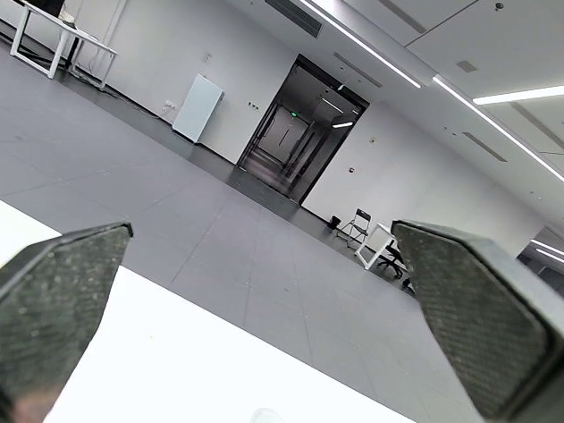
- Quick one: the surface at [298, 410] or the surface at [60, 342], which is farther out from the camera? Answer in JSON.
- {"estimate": "surface at [298, 410]"}
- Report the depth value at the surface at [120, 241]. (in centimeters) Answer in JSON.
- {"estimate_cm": 8.7}
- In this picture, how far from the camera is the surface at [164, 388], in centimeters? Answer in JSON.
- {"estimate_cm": 28.1}
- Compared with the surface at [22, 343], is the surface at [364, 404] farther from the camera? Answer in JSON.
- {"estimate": true}
